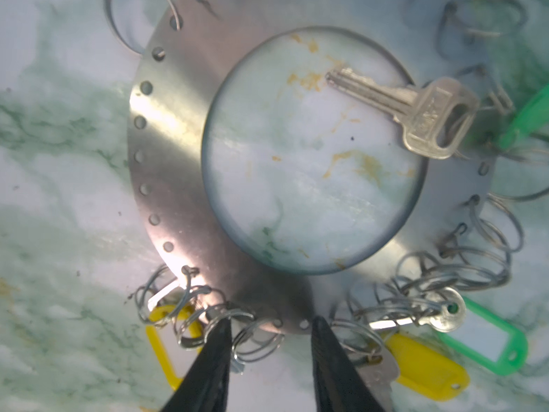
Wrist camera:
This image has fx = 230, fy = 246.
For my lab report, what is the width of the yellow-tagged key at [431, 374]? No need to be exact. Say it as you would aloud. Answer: twenty-one millimetres
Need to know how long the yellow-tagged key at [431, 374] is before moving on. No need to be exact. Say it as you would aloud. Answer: thirty-eight millimetres
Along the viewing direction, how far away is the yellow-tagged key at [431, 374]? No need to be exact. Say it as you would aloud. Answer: one hundred eleven millimetres
